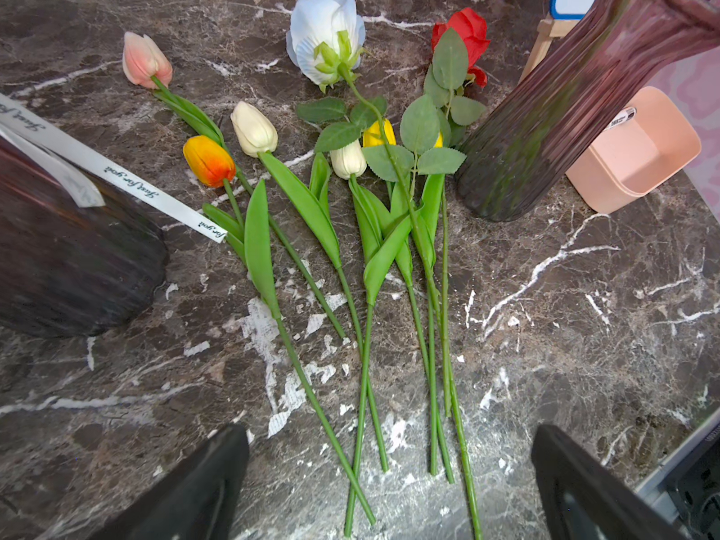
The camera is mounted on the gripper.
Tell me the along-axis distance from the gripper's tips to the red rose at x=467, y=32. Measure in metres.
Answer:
0.366 m
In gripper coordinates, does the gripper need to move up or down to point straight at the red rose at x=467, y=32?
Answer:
Up
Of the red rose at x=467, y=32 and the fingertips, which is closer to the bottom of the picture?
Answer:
The fingertips
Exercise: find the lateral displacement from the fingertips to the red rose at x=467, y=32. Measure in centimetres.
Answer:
Right 9.1 cm
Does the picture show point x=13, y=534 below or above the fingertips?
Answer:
Below
